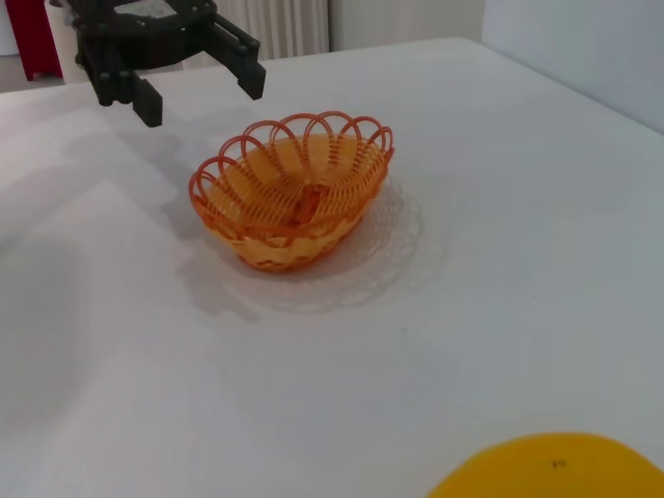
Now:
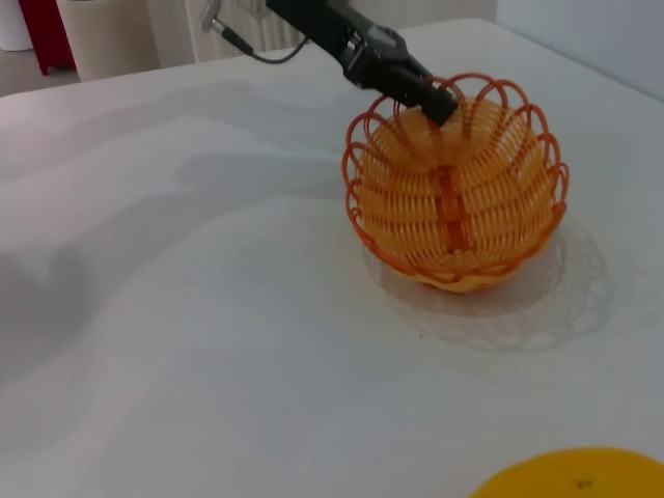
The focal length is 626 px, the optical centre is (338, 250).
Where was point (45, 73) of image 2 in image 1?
[30, 78]
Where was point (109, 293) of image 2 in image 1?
[99, 283]
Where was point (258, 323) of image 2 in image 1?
[247, 315]
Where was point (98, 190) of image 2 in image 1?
[89, 186]
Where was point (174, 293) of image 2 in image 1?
[164, 285]
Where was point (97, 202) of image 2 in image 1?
[88, 198]
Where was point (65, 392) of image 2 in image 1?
[55, 376]
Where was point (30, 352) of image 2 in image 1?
[20, 337]
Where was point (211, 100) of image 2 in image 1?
[202, 105]
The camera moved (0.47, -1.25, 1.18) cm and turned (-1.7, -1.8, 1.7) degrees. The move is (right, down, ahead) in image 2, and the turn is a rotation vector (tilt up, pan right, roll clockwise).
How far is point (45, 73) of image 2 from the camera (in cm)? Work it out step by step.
In image 1: (30, 78)
Lens distortion: small
Corrected for the turn = (30, 78) rotated by (1.7, 1.8, -1.7) degrees = (46, 69)
Parallax in y = 69 - 73 = -4 px, too small to triangulate
Depth by eye: about 264.1 cm
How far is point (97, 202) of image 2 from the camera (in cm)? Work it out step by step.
In image 1: (88, 198)
Lens distortion: small
Corrected for the turn = (88, 198) rotated by (1.7, 1.8, -1.7) degrees = (108, 187)
Parallax in y = 187 - 202 = -15 px
Pixels from centre = 187 - 250 = -63 px
Depth = (focal length * move down - pixels from centre * move ahead) / parallax = (626 * (-1.25) - (-63) * 1.18) / (-15) = (-782.5 - (-74.34)) / (-15) = -708.16 / (-15) = 47.2 cm
